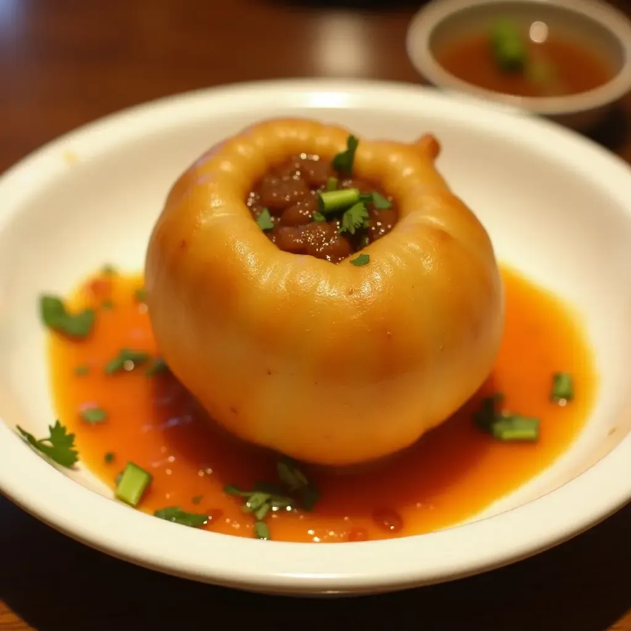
**Do you know how wide the golden brown crust @ (322, 311) is?
A. 0.10 meters
B. 0.19 meters**
A

**In the real world, how wide is the spiced lentil filling @ (320, 206)?
A. 0.04 meters
B. 0.09 meters
C. 0.02 meters
D. 0.21 meters**
A

**how long the cilantro leaf @ (54, 445) in real life
(Unit: m) No need to be exact.**
0.02 meters.

**How far does the camera sit from the cilantro leaf @ (54, 445)?
A. 0.32 meters
B. 0.64 meters
C. 0.08 meters
D. 0.17 meters**
A

